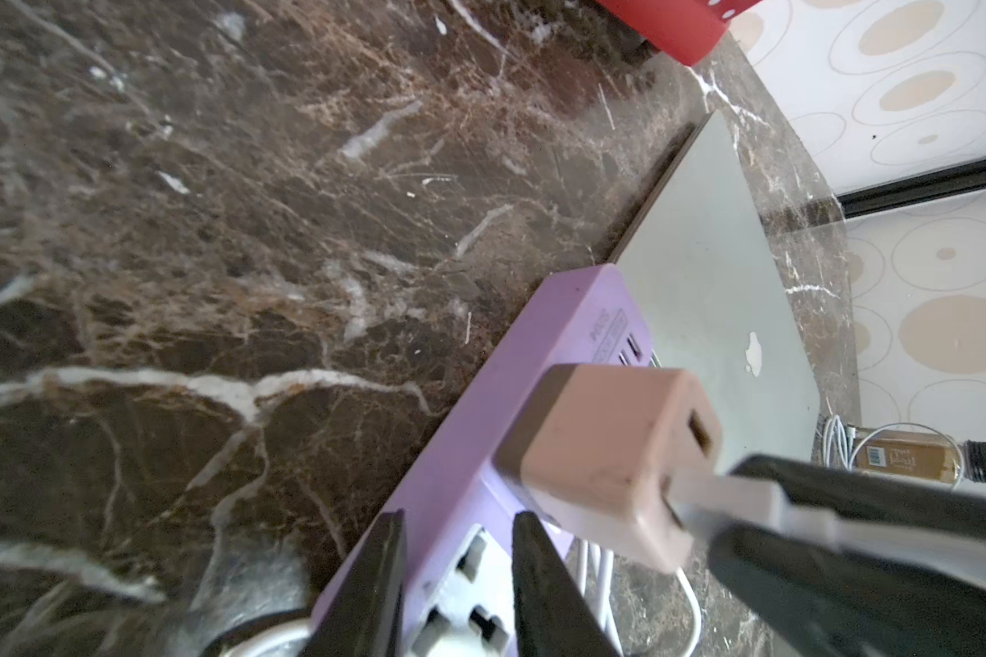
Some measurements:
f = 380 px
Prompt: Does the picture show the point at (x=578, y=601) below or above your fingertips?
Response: Below

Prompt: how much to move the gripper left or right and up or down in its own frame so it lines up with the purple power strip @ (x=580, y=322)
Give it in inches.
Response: Right: 1.8 inches and up: 0.8 inches

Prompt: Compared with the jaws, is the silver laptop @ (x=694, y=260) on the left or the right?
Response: Right

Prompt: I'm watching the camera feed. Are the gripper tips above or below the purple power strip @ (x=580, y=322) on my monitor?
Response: Below

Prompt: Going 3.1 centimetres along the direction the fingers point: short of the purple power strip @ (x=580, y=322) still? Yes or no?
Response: Yes

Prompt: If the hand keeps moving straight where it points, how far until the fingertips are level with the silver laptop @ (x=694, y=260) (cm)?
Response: 17.6 centimetres

